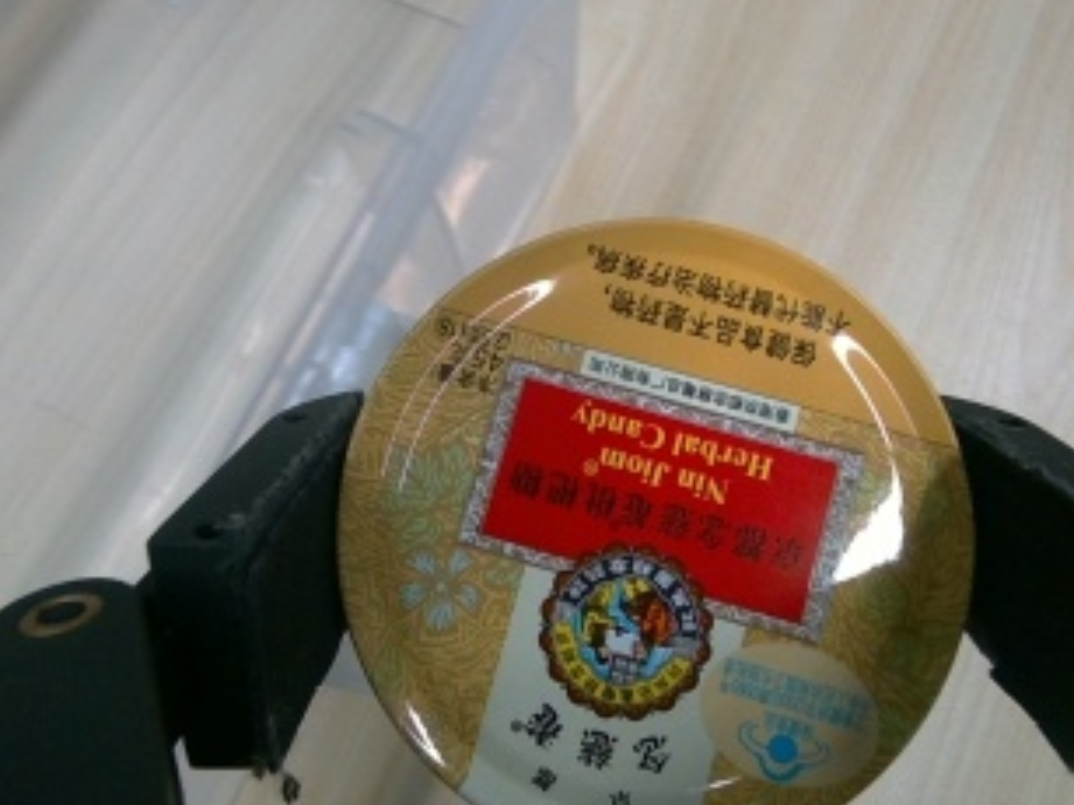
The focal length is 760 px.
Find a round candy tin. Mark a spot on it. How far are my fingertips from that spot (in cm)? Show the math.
Where the fingertips would meet: at (642, 435), depth: about 11.2 cm
Round candy tin: at (659, 537), depth: about 7.7 cm
Ahead = object depth - fingertip depth = 7.7 - 11.2 = -3.5 cm
Right of the fingertips: about -0.2 cm
Down from the fingertips: about 0.8 cm
Total distance = sqrt(ahead^2 + right^2 + down^2) = sqrt((-3.5)^2 + (-0.2)^2 + 0.8^2) = 3.6 cm
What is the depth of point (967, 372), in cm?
22.6
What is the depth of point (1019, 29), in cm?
25.4
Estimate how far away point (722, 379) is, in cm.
7.8
